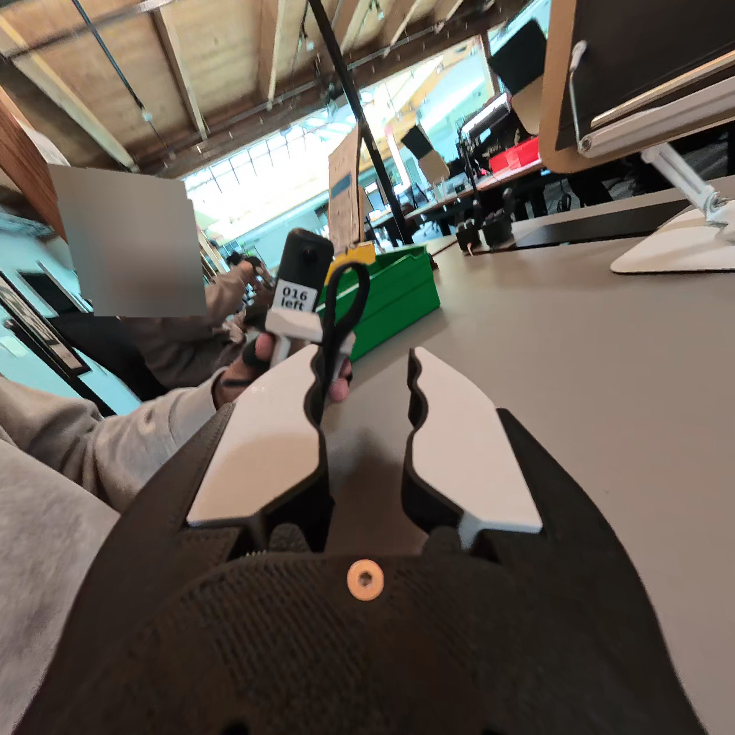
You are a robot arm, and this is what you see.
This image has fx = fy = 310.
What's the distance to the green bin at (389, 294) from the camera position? 475 millimetres
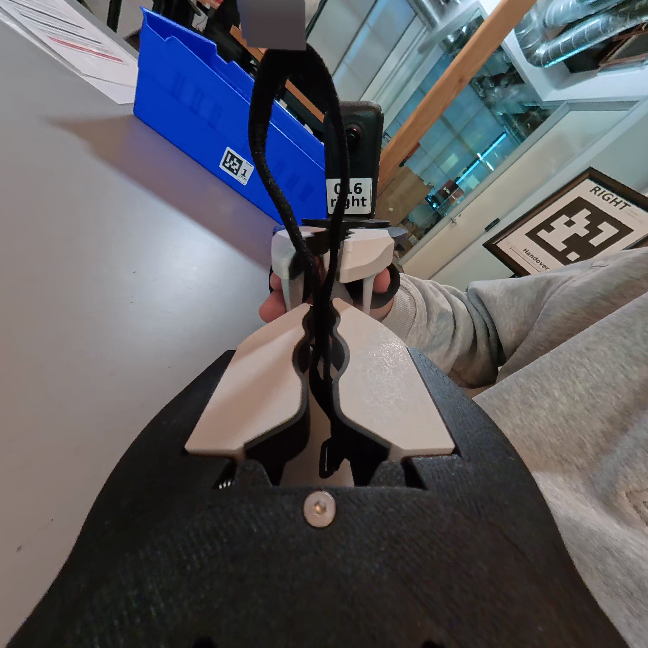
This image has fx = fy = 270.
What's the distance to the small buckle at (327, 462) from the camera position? 203 millimetres
